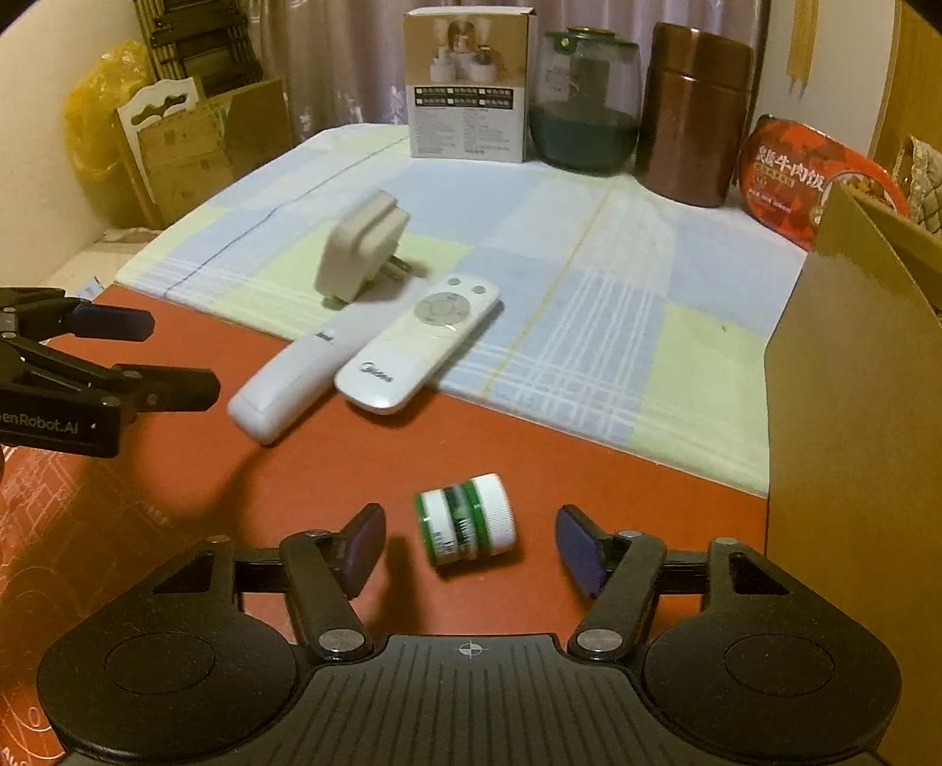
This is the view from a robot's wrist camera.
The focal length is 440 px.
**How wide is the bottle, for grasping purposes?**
1.3 in.

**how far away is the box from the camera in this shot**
4.6 in.

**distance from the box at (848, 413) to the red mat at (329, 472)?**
8.7 in.

